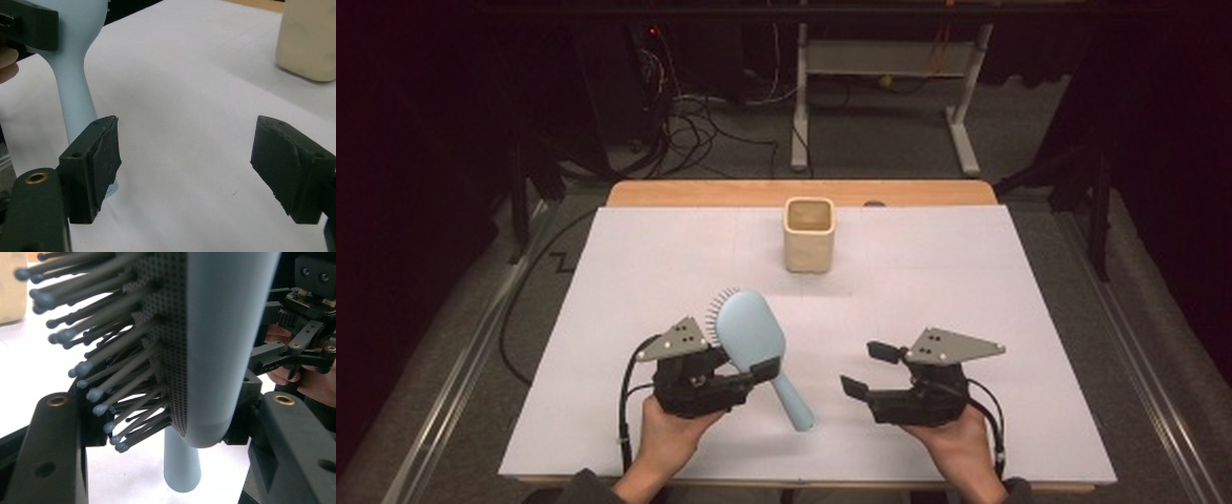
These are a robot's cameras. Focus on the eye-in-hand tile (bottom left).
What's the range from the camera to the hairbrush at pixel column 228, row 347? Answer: 5.8 cm
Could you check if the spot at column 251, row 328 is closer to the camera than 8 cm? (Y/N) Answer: Y
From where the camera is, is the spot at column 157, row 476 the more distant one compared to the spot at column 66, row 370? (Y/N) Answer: N
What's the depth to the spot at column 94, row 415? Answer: 8.1 cm
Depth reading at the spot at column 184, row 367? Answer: 6.7 cm
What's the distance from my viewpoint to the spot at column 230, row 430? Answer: 9.2 cm
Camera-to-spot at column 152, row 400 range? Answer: 8.5 cm
